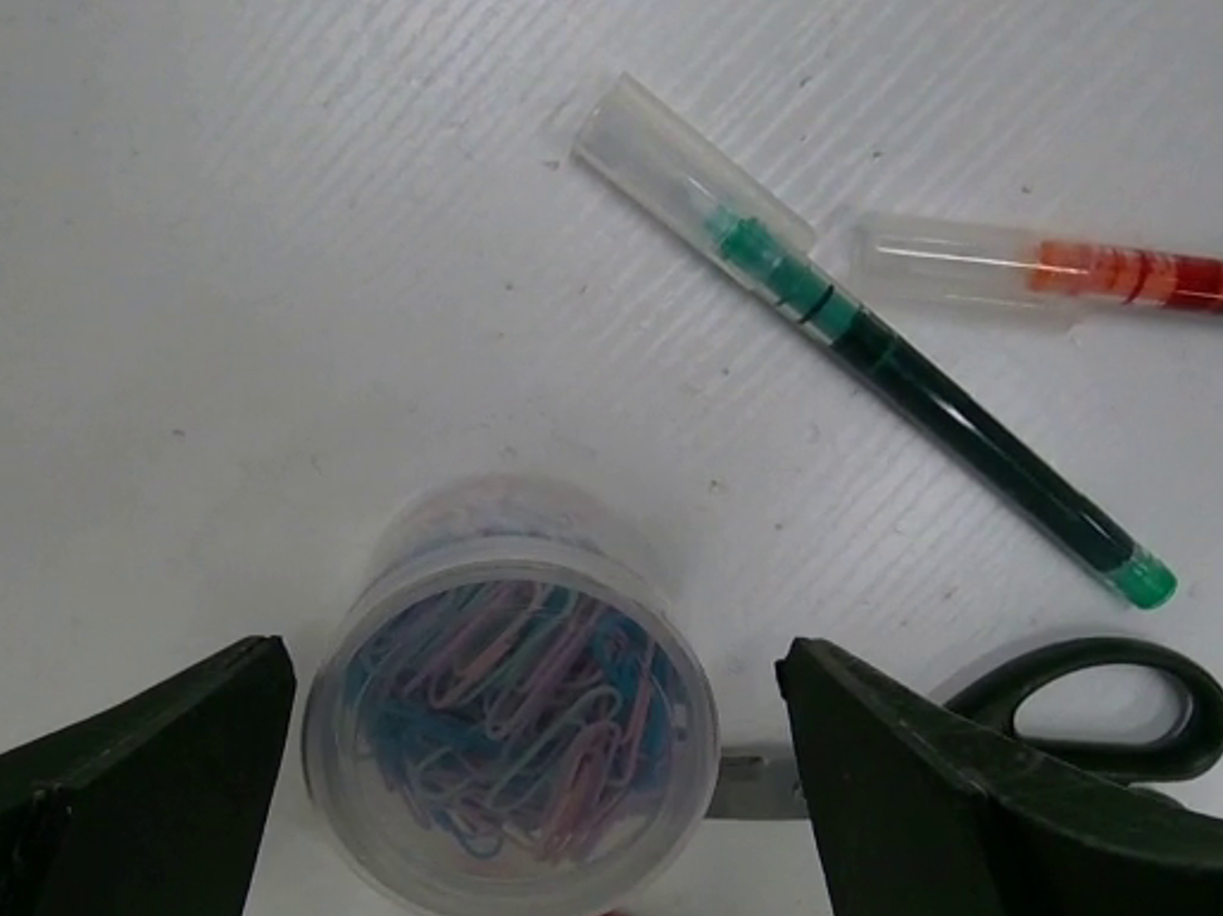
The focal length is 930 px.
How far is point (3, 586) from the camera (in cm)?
17.0
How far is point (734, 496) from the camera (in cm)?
17.3
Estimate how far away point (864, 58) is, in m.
0.153
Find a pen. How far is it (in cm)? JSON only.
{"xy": [638, 143], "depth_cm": 15.4}
